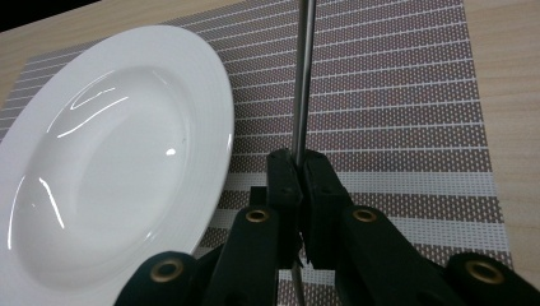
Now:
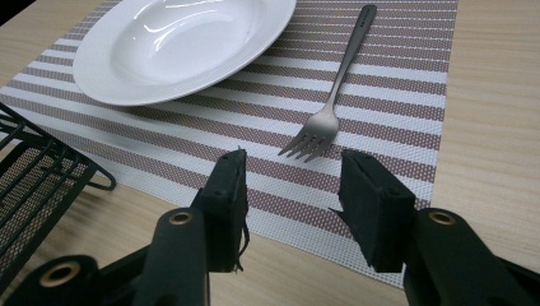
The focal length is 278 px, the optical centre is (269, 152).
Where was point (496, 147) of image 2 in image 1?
out of view
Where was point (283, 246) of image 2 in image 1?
out of view
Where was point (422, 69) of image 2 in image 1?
[449, 169]
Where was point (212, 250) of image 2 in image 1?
on the gripper
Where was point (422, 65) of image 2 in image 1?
[447, 161]
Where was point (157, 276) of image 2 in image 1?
on the gripper
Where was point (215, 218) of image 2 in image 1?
on the gripper
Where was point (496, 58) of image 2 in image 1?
out of view
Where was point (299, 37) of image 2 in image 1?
[255, 130]
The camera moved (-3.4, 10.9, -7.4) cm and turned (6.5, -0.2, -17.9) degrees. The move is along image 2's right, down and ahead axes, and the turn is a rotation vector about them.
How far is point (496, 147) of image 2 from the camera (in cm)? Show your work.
Match in image 1: out of view, so can't triangulate
Depth: about 15.8 cm
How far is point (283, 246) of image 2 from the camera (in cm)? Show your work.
Match in image 1: out of view, so can't triangulate
Depth: about 15.2 cm
